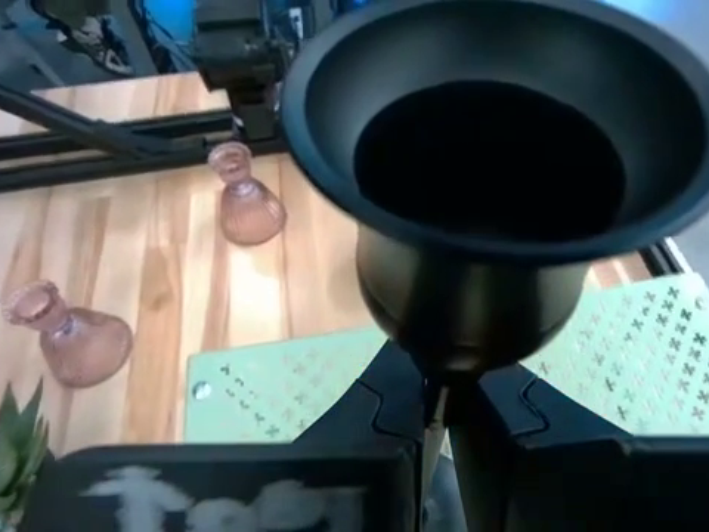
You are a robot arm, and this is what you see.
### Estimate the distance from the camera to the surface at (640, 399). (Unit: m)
0.247 m

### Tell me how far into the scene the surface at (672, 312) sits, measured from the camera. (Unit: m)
0.273 m

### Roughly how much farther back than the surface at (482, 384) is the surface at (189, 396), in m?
0.200 m

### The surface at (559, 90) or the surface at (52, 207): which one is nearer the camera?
the surface at (559, 90)

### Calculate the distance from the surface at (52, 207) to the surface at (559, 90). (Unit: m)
0.603 m

